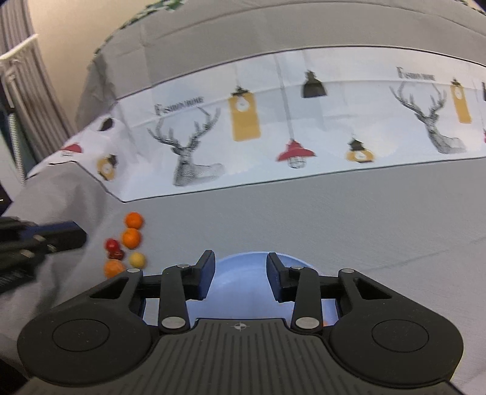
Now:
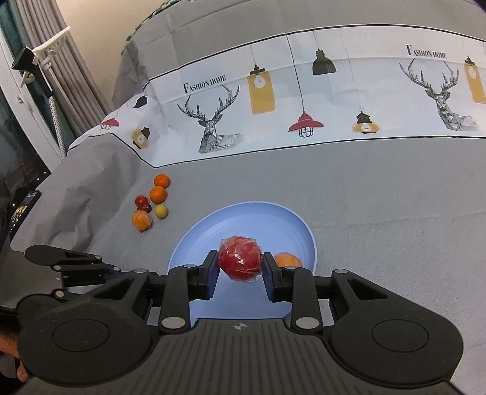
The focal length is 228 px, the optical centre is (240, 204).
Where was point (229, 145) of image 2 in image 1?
[209, 177]
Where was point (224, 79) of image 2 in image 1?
[202, 100]
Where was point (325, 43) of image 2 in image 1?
[315, 64]
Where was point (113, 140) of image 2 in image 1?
[76, 169]
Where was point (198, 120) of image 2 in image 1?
[171, 147]
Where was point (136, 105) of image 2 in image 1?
[101, 129]
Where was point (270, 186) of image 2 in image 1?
[266, 229]
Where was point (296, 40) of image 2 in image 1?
[283, 59]
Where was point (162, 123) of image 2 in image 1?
[131, 149]
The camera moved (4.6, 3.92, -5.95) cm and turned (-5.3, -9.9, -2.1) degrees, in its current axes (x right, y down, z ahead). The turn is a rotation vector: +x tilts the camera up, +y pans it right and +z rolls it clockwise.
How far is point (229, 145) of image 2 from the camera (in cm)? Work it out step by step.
Match in image 1: (209, 177)
Lens distortion: small
Without the rotation = (209, 177) rotated by (5.3, 9.9, 2.1) degrees = (250, 155)
Parallax in x = 250 − 229 = 21 px
Pixels from centre = 250 − 240 = 10 px
Depth = (focal length × move right − pixels from centre × move ahead) ÷ parallax = (228 × 4.6 − 10 × (-5.95)) ÷ 21 = (1048.8 − (-59.5)) ÷ 21 = 1108.3 ÷ 21 = 52.8 cm
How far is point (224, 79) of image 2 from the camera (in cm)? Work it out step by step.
Match in image 1: (202, 100)
Lens distortion: too large to triangulate
Depth ≈ 54.2 cm
